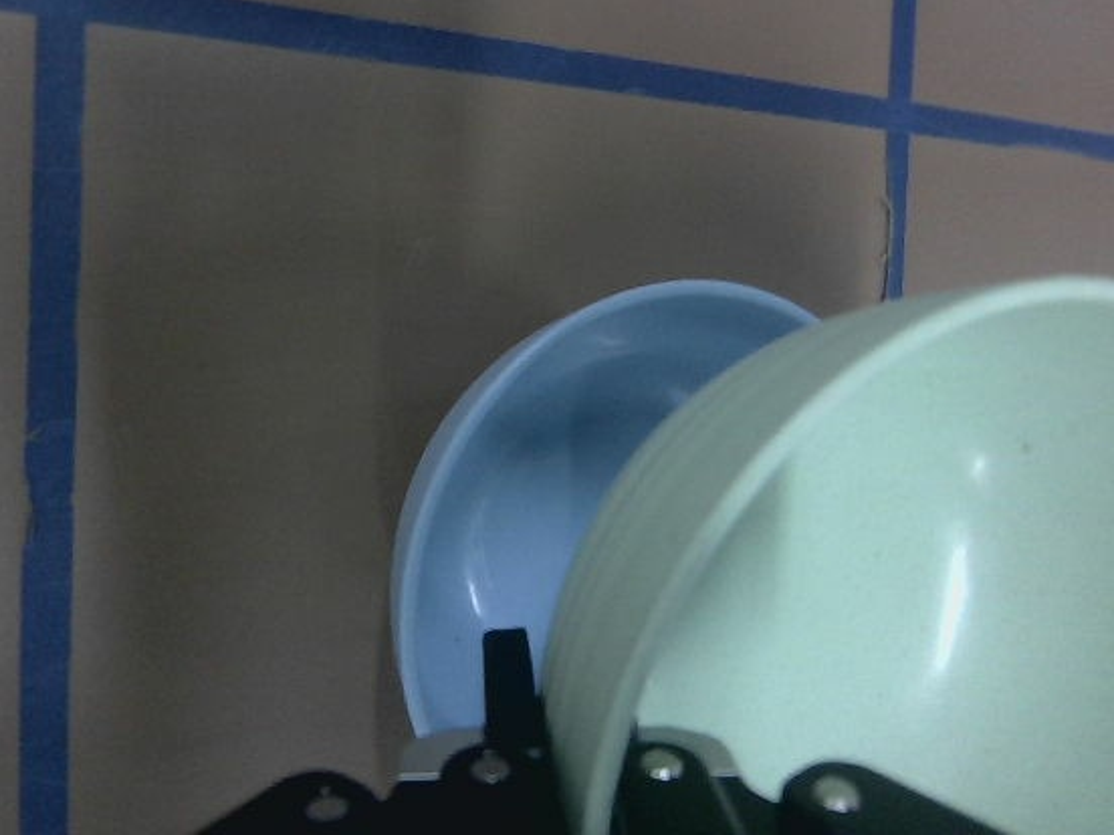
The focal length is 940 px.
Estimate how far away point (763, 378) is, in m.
0.120
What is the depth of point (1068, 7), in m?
0.318
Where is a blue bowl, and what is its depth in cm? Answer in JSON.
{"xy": [515, 472], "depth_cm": 23.4}
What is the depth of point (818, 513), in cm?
15.0
